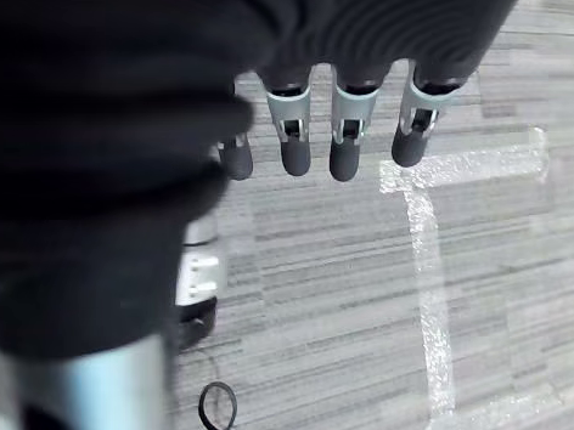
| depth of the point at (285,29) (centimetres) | 7.1 |
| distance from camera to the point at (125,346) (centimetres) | 8.0 |
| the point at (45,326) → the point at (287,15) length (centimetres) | 6.8 |
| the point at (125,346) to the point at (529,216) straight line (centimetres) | 83.3 |
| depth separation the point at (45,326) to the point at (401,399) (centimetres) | 58.0 |
